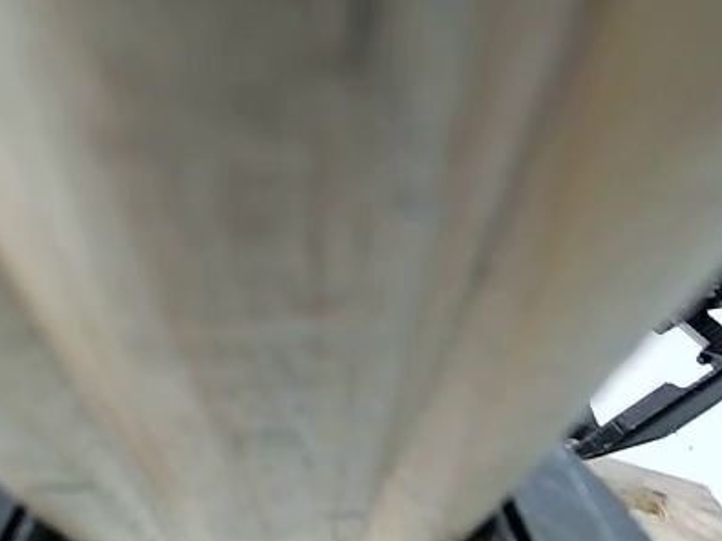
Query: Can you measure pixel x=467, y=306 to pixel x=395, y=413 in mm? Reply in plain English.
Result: roughly 13 mm
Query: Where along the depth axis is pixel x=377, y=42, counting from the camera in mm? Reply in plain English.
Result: Looks like 34 mm.
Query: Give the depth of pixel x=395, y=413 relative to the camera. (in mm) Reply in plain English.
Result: Close to 51 mm.
